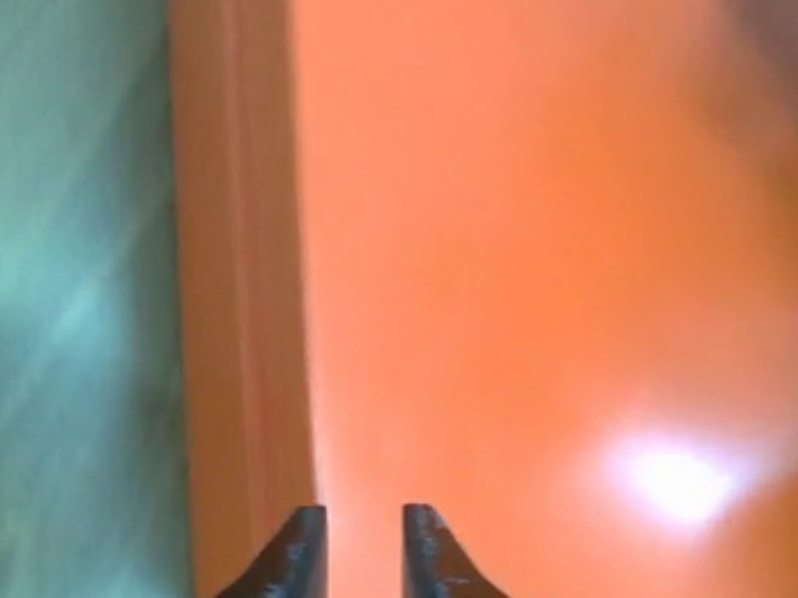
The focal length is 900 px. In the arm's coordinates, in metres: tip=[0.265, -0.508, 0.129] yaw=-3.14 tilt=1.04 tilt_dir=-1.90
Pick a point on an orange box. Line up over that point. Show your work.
Orange box: pixel (504, 104)
Going straight down, the gripper lands at: (163, 503)
Error right in the picture ≈ 0.060 m
Error up in the picture ≈ 0.097 m
Picture right, in the arm's axes = (cos(yaw), sin(yaw)) = (cos(-3.14), sin(-3.14)) = (-1.000, -0.002)
Picture up, in the arm's axes = (-sin(yaw), cos(yaw)) = (0.002, -1.000)
Move = error right * picture right + error up * picture up = 0.060 * (-1.000, -0.002) + 0.097 * (0.002, -1.000) = (-0.060, -0.097) m
Goal = tip + move = (0.265, -0.508) + (-0.060, -0.097) = (0.205, -0.605) m
Length of the move = sqrt((-0.060)^2 + (-0.097)^2) = 0.114 m
Already lined up (within 0.02 m)? 0.114 >= 0.02, so no
